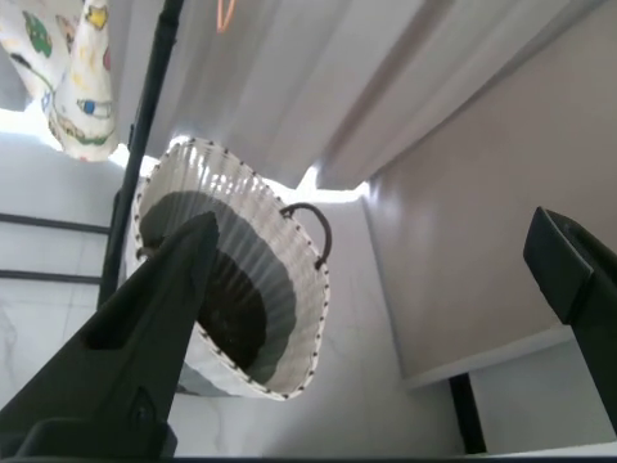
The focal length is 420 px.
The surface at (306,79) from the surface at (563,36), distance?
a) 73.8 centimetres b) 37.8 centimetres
a
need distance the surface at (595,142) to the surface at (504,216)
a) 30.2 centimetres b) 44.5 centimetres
a
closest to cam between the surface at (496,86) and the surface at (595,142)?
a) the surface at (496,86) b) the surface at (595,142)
b
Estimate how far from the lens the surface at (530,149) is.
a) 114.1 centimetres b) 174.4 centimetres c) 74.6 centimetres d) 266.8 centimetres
a
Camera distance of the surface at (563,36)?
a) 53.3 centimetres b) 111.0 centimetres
b
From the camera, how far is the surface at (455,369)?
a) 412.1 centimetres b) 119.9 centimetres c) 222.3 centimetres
b
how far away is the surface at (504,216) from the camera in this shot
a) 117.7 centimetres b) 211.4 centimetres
a
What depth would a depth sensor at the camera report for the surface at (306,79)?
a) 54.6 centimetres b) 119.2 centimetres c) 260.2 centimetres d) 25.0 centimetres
b
